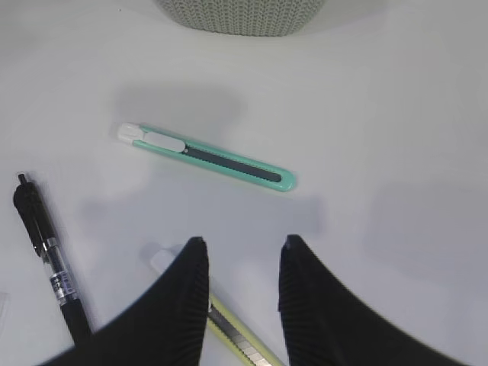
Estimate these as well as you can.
The teal utility knife @ (x=163, y=142): how long?
=> 5.1 inches
What's the grasp width for the teal utility knife @ (x=163, y=142)?
=> 0.6 inches
Can you measure the teal utility knife @ (x=163, y=142) to the sage-green basket @ (x=231, y=17)?
=> 4.0 inches
